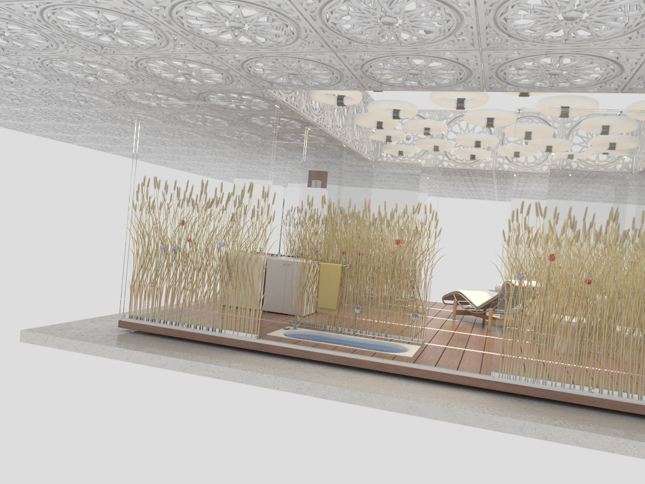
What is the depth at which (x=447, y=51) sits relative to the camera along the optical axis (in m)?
4.50

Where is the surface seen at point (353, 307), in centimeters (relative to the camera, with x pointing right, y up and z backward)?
(40, -83, -712)

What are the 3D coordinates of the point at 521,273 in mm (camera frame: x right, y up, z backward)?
(1901, -303, -5327)

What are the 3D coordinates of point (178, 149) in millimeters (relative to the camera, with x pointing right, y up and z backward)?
(-1673, 1072, -6492)

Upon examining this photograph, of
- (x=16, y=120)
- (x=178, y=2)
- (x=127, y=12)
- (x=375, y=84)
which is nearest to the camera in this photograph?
(x=178, y=2)

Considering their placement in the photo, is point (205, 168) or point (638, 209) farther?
point (205, 168)

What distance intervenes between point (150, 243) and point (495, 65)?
424cm

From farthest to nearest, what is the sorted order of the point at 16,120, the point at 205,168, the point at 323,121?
the point at 16,120 → the point at 323,121 → the point at 205,168

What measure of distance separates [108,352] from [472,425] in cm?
377

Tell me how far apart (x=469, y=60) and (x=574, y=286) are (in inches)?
89.7

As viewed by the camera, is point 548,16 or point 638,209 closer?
point 548,16

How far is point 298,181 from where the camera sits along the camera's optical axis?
8.70 metres

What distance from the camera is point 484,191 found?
1566 cm

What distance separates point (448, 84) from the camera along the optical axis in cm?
542

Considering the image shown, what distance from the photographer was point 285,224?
344 inches

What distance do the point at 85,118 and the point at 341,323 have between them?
575cm

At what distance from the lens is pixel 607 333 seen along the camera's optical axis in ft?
16.7

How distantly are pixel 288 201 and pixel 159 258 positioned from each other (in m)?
2.70

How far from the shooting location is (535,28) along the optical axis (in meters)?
5.42

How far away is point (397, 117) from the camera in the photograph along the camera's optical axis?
8089mm

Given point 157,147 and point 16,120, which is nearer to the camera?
point 157,147

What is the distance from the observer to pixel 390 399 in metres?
5.02

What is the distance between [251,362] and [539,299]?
2.92 meters
